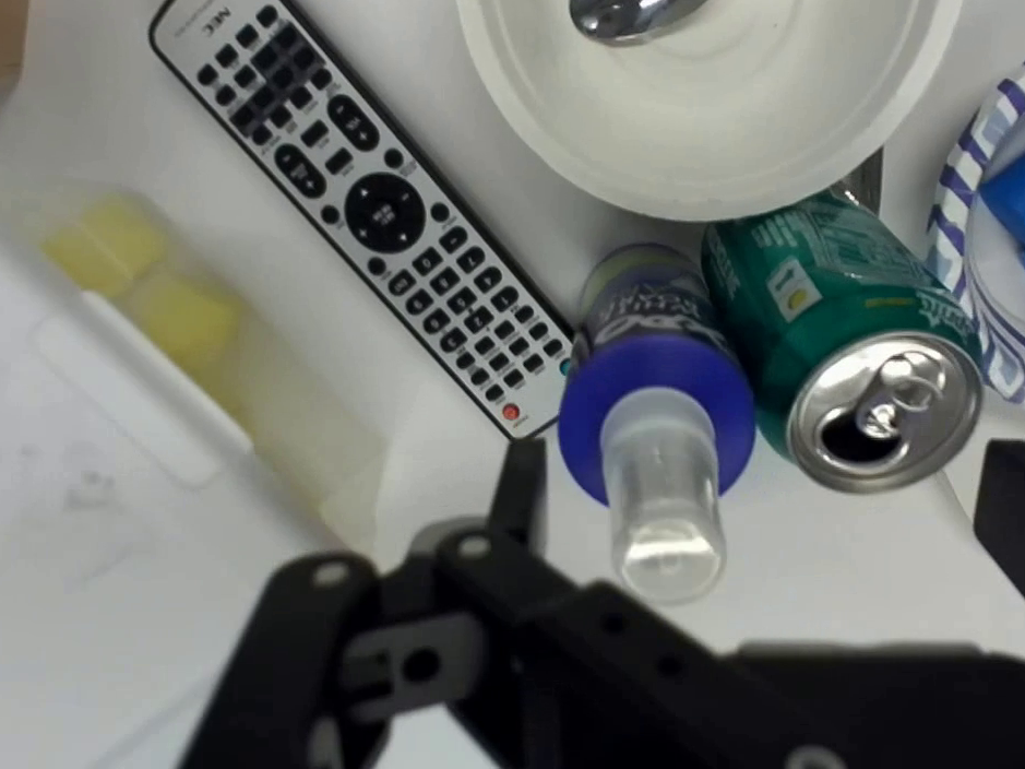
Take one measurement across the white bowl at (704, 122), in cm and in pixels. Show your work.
Physical size ≈ 12.9 cm
Opposite edges: (495, 101), (916, 101)
Size in the image = 916 − 495 = 421 px
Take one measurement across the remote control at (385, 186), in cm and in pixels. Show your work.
Physical size ≈ 4.8 cm
Opposite edges: (326, 240), (422, 154)
Size in the image = √((422 − 326)² + (240 − 154)²) = 129 px
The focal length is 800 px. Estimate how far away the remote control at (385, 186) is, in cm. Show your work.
Distance = focal length × physical size ÷ size in the image = 800 × 4.8 ÷ 129 = 29.8 cm
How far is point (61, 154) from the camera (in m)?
0.308
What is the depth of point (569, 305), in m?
0.324
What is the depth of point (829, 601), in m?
0.377
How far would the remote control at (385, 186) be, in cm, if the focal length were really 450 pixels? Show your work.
Distance = focal length × physical size ÷ size in the image = 450 × 4.8 ÷ 129 = 16.7 cm
